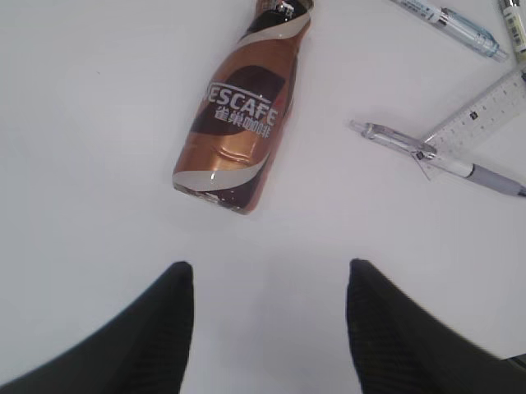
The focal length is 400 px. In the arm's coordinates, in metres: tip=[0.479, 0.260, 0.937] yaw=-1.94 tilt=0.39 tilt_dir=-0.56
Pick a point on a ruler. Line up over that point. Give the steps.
Ruler: at (501, 103)
Spot straight below the gripper: (249, 229)
Error right in the image ≈ 0.185 m
Error up in the image ≈ 0.096 m
Image right, in the arm's axes = (cos(yaw), sin(yaw)) = (cos(-1.94), sin(-1.94)) = (-0.361, -0.933)
Image up, in the arm's axes = (-sin(yaw), cos(yaw)) = (0.933, -0.361)
Move = error right × image right + error up × image up = 0.185 × (-0.361, -0.933) + 0.096 × (0.933, -0.361) = (0.023, -0.207) m
New position = tip + move = (0.479, 0.260) + (0.023, -0.207) = (0.502, 0.053) m
Length of the move = √(0.023² + (-0.207)²) = 0.208 m
Already lined up (within 0.02 m)? 0.208 ≥ 0.02, so no
